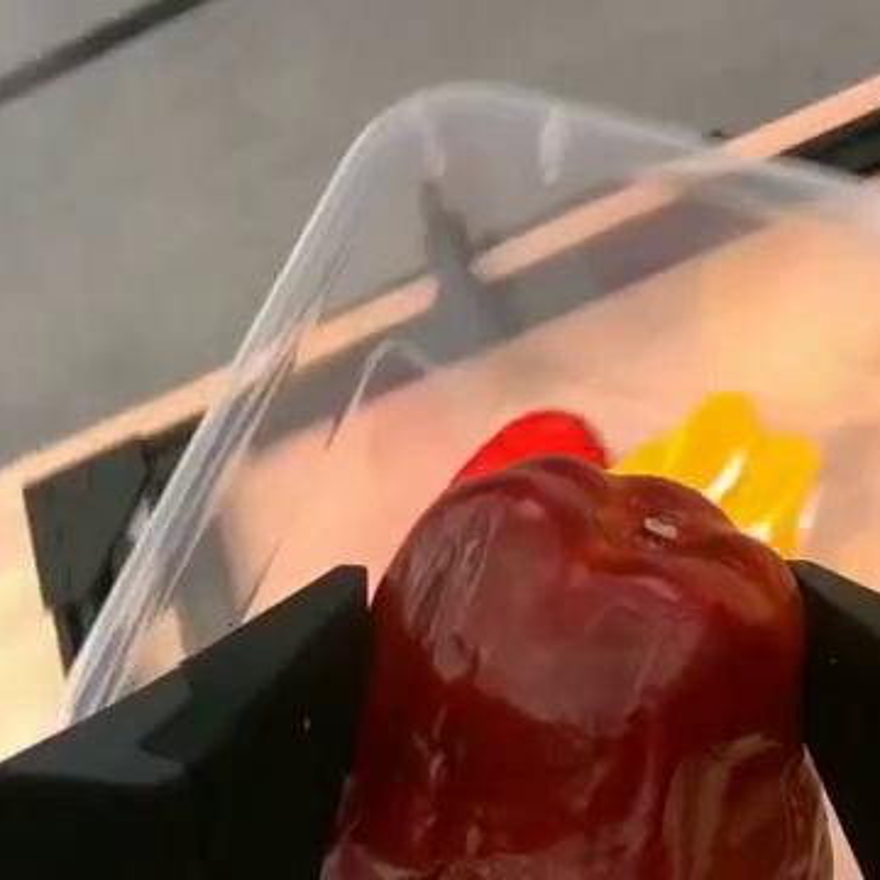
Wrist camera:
up or down, tool frame, gripper line to the container @ column 460, row 223, how far Up by 0.036m.
Give the straight-line distance between the dark red fruit @ column 580, row 639 and the tool tip. 0.025m.
Relative to where the hand is now, is the container @ column 460, row 223 left or right? Left.
